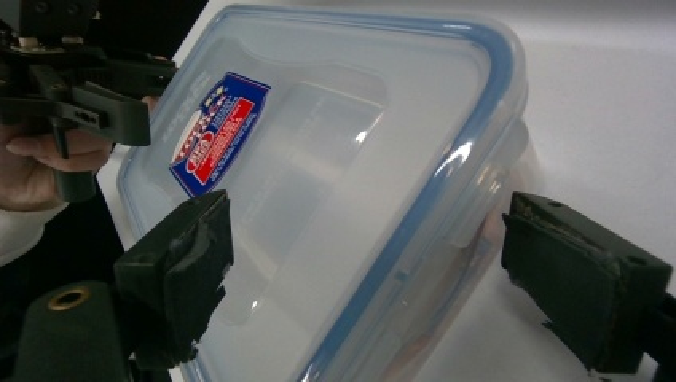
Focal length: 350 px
Operator: If I'm looking through this camera, how far away is the point at 574,223? Roughly is fine.
Robot: About 75 mm.
Operator: Between the point at 627,301 and the point at 574,223, what's the distance? Roughly is fine.
Robot: About 18 mm.
Operator: Which of the two, the point at 627,301 or the point at 118,134, is further from the camera?
Robot: The point at 118,134.
